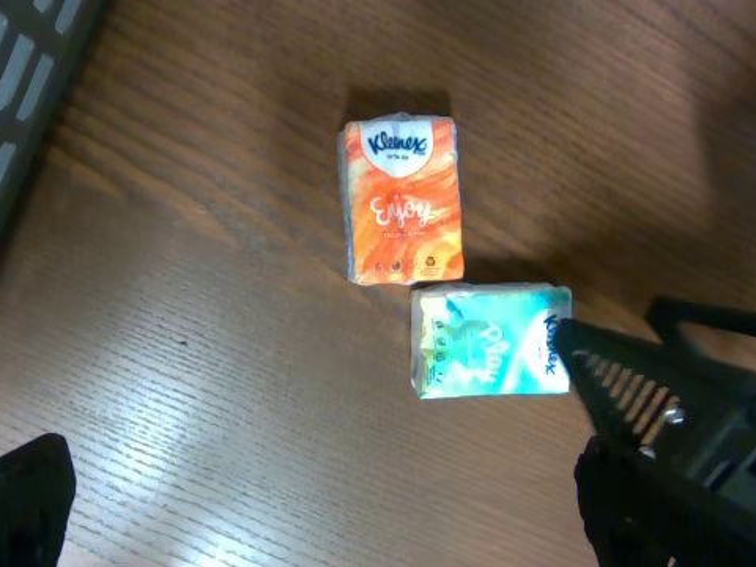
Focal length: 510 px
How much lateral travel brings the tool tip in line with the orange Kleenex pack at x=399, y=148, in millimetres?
36 millimetres to the right, roughly.
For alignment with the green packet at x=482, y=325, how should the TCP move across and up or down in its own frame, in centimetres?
The in-plane displacement from the gripper axis to the green packet at x=482, y=325 amounts to 7.6 centimetres to the right and 4.9 centimetres down.
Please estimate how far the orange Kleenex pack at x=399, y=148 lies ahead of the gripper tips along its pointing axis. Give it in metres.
0.162 metres ahead.
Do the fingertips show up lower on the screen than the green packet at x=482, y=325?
Yes.
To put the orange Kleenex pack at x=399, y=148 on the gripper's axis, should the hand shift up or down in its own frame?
In gripper coordinates, the vertical direction toward the orange Kleenex pack at x=399, y=148 is up.
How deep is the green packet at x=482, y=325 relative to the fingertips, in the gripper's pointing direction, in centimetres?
Estimated 13.4 centimetres.
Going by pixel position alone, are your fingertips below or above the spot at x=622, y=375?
The fingertips appear below the spot at x=622, y=375 in the photo.
